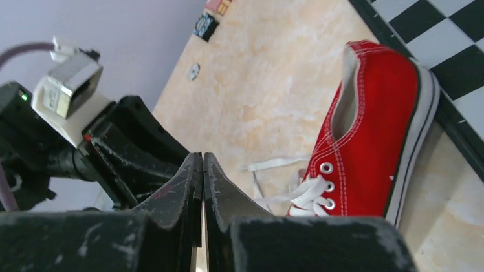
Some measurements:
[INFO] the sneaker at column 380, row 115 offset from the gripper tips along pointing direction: 6 centimetres
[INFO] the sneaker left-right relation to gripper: right
